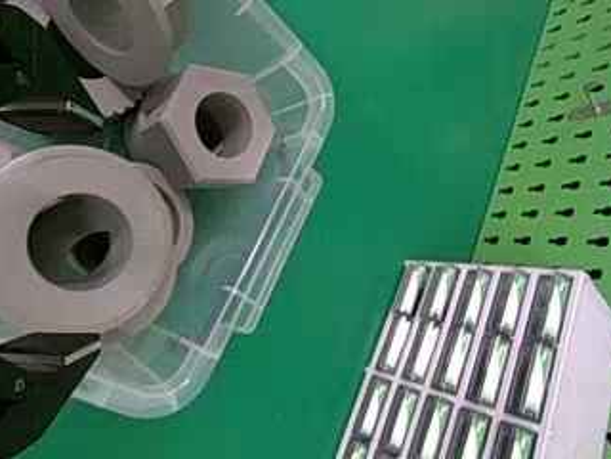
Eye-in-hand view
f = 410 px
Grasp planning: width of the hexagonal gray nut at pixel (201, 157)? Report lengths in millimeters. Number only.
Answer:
123
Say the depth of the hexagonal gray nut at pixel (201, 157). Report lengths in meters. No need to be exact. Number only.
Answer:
0.30
